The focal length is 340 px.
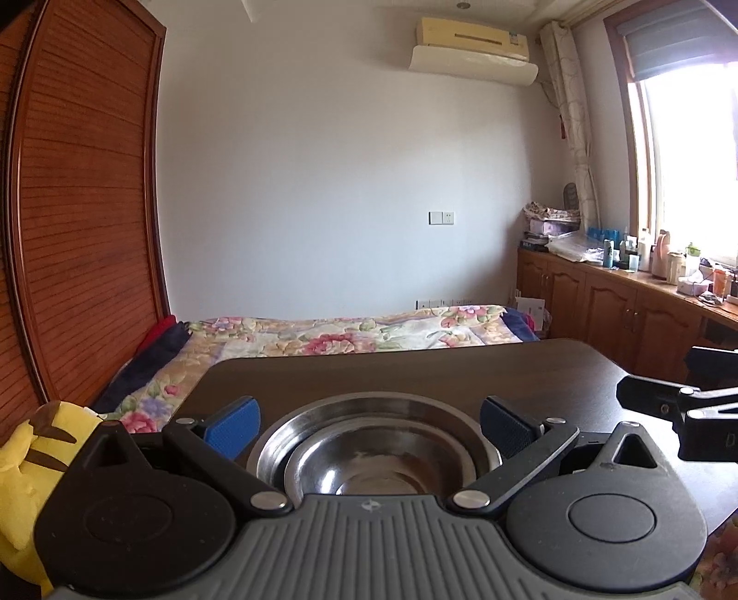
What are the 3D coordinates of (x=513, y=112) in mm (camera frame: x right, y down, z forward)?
(973, -1456, 1937)

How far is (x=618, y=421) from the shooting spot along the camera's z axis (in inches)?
13.33

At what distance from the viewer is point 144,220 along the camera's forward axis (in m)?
1.034

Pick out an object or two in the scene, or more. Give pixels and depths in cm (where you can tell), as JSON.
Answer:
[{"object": "wider bowl", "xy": [442, 411], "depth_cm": 26.4}, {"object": "floral cover", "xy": [332, 332], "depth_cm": 139.5}, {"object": "yellow plush toy", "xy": [28, 461]}, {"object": "smaller bowl", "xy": [373, 466], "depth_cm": 25.3}, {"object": "dark wooden table", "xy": [414, 369], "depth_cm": 51.0}]

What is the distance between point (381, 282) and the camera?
7.342 feet

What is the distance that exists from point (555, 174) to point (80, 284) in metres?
2.725

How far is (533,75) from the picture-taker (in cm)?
169.1

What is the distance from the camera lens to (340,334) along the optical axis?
136.6 cm

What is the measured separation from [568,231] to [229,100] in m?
2.363

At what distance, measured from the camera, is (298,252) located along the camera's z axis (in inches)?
83.66

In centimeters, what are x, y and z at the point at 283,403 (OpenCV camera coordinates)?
(-11.5, 10.5, 42.7)

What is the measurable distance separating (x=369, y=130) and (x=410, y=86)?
0.431 meters

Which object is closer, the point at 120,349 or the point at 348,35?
the point at 120,349

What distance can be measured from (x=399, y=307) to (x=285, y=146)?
129.2cm

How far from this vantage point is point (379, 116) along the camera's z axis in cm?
190.1

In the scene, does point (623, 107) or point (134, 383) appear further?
point (623, 107)

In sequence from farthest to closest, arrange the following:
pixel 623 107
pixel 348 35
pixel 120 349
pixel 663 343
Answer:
pixel 348 35 > pixel 623 107 > pixel 663 343 > pixel 120 349

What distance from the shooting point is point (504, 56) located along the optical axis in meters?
1.634
